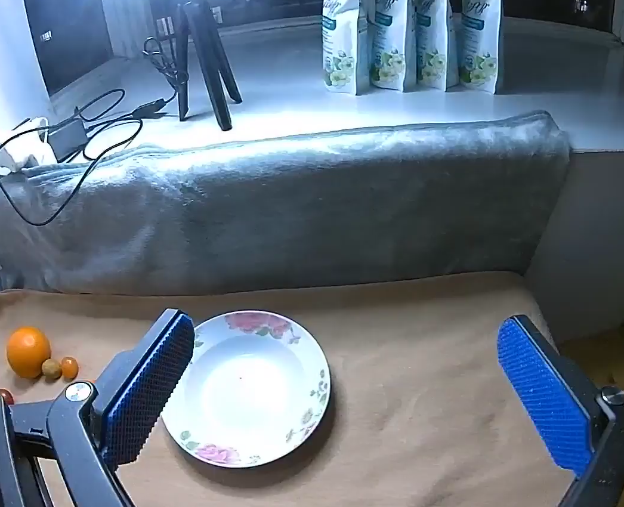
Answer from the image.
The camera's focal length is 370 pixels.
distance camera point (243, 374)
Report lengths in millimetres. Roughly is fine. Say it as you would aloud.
Three hundred sixty-nine millimetres
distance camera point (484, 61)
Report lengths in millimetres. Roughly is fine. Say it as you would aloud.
Three hundred eighty millimetres
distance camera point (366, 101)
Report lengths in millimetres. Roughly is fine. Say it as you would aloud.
Four hundred thirteen millimetres
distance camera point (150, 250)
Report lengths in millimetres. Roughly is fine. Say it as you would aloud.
Three hundred seventy-five millimetres
